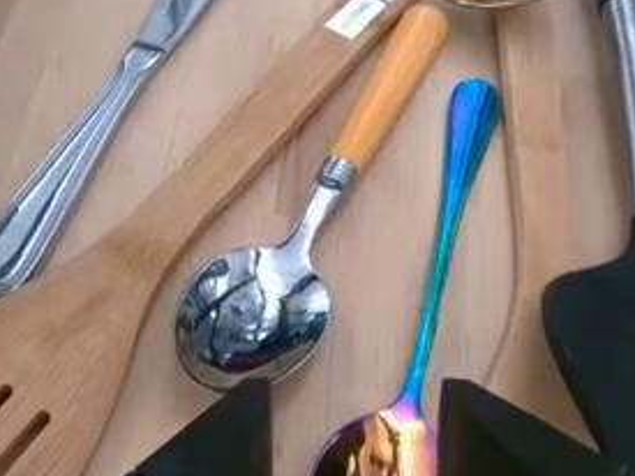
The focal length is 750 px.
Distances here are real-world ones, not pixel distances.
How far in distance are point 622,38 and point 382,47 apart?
93mm

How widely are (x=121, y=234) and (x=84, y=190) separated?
0.083 ft

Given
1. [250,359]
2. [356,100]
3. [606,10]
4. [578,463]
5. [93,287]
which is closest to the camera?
[578,463]

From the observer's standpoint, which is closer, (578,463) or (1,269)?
(578,463)

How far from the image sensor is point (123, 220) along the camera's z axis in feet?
0.742

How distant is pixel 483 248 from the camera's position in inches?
9.77

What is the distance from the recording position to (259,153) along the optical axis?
0.816ft

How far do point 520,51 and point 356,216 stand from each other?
0.106 meters

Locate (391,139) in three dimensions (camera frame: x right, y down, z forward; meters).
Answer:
(0.026, -0.034, 0.269)

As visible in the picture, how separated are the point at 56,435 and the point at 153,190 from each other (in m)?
0.087

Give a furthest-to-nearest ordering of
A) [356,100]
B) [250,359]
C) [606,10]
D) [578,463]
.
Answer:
1. [606,10]
2. [356,100]
3. [250,359]
4. [578,463]

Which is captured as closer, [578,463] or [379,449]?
[578,463]

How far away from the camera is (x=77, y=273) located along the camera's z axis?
211 mm

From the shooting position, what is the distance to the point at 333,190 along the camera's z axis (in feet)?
0.803

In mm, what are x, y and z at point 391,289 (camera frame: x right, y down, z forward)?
(23, 16, 234)

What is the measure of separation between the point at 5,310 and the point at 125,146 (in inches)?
2.86

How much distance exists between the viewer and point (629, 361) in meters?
0.195

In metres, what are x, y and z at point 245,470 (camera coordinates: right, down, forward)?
(-0.008, 0.025, 0.078)

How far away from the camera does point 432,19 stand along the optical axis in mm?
298

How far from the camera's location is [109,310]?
205 millimetres

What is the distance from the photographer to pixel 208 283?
0.201 metres

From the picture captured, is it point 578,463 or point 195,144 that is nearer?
point 578,463

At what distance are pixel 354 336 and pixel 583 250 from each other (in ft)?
0.290
